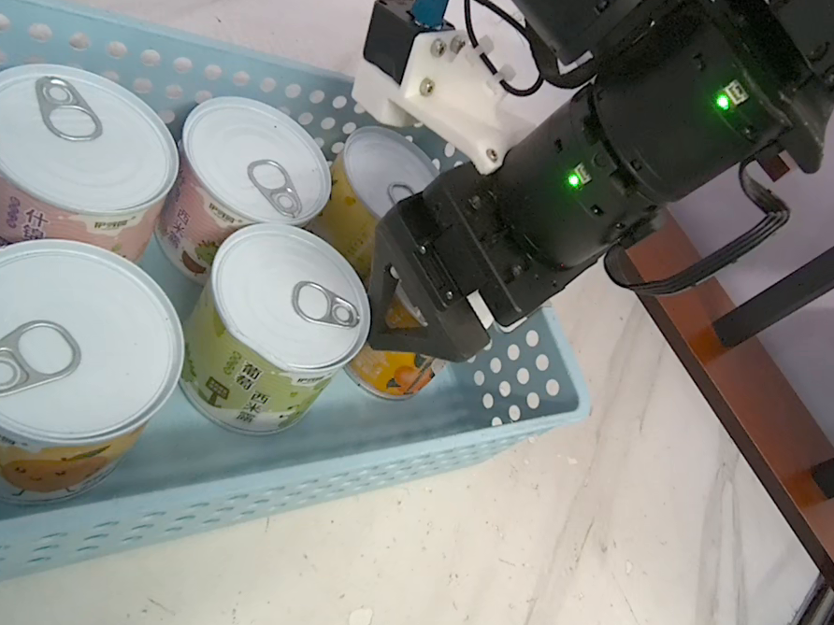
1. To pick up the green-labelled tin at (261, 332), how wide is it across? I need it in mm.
65mm
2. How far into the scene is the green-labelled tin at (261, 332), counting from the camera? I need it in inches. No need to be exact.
11in
